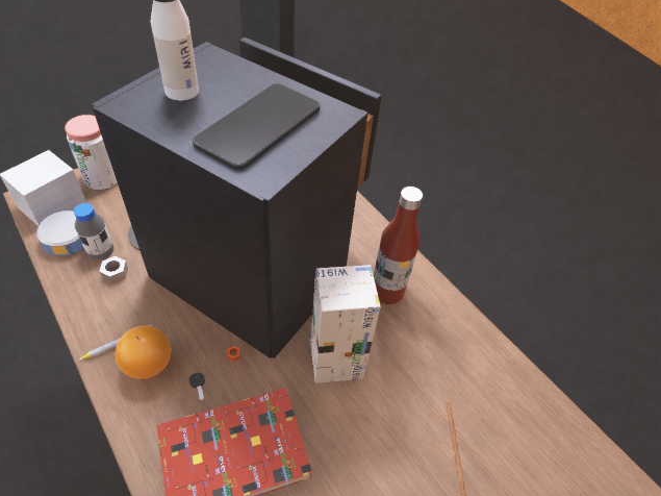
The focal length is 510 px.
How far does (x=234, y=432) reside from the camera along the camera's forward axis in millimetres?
703

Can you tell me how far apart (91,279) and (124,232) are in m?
0.11

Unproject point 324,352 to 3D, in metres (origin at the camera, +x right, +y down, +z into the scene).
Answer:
(-0.009, 0.145, 0.710)

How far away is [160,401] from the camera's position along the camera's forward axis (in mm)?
746

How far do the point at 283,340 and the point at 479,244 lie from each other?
1335mm

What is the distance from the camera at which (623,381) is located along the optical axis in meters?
1.62

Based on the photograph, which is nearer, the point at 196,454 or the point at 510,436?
the point at 196,454

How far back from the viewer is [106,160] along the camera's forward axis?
3.201 feet

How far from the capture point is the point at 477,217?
205.5 centimetres

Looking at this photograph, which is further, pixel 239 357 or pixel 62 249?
pixel 62 249

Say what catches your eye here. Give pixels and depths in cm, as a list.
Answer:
- nut [112,265]: 88.9 cm
- bottle [93,232]: 85.6 cm
- can [59,234]: 89.1 cm
- jar [90,152]: 94.3 cm

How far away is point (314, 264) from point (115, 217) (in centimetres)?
44.9

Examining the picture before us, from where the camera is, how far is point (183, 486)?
65.5 cm

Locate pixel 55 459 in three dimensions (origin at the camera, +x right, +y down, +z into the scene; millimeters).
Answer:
(-726, 557, 1359)

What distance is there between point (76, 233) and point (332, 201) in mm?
488

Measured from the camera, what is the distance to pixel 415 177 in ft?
7.18

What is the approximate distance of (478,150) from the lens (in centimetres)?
233.7

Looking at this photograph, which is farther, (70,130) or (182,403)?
(70,130)
